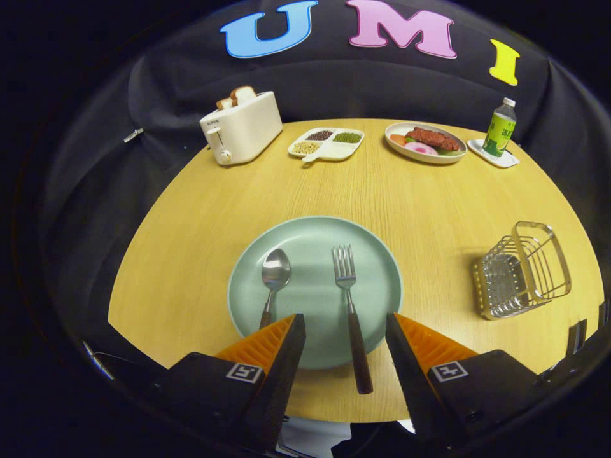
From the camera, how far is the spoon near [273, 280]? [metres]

Roughly 0.246 metres from the viewpoint.

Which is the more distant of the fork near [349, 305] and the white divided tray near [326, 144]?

Looks like the white divided tray.

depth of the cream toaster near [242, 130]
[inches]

Looks like 15.9 inches.

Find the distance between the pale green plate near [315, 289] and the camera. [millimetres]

The pale green plate near [315, 289] sits about 232 millimetres away.

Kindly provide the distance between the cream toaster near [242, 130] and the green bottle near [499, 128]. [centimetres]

I get 59.7 centimetres.

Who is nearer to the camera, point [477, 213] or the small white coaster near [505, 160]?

Point [477, 213] is nearer.

